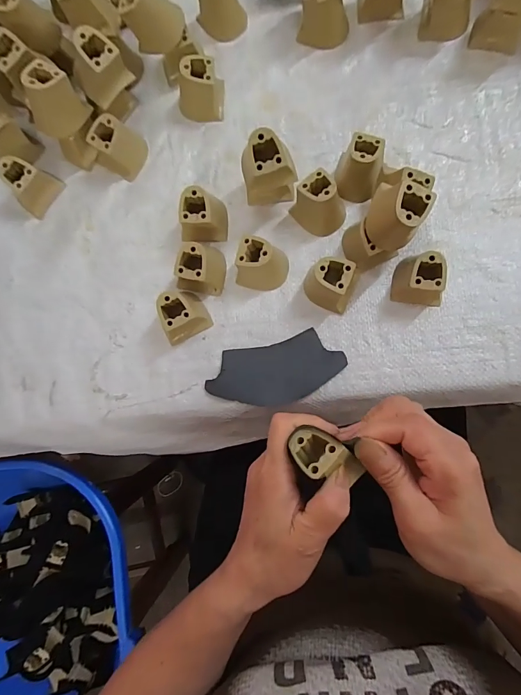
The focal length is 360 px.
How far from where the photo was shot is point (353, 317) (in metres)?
0.328

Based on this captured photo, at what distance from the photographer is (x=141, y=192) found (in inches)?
14.63

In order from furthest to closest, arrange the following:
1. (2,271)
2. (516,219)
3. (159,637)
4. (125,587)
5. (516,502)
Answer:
(516,502), (125,587), (2,271), (516,219), (159,637)

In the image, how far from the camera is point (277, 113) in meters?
0.369

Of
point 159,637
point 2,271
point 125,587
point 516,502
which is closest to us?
point 159,637

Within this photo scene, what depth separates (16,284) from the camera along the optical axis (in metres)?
0.366

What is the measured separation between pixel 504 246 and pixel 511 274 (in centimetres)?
2.7

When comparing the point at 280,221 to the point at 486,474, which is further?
the point at 486,474

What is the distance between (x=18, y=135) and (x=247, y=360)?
31.5 centimetres

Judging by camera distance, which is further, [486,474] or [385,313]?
[486,474]

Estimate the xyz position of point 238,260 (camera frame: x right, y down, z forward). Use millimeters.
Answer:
(-18, -74, 316)

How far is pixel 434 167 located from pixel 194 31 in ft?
0.921

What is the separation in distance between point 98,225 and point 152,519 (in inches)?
29.08

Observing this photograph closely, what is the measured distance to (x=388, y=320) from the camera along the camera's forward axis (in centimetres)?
32.4

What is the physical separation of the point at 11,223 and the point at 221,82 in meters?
0.256

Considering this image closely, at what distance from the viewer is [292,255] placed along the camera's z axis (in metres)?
0.344

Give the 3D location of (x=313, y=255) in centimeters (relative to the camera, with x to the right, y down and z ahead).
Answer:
(5.1, -8.6, 34.2)

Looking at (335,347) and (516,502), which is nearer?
(335,347)

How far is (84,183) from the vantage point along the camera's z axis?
383 mm

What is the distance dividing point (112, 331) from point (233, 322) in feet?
0.383

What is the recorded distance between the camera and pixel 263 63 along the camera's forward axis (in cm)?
37.8

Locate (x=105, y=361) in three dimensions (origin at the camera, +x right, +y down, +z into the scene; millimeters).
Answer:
(-145, 14, 346)

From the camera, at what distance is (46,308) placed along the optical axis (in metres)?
0.360
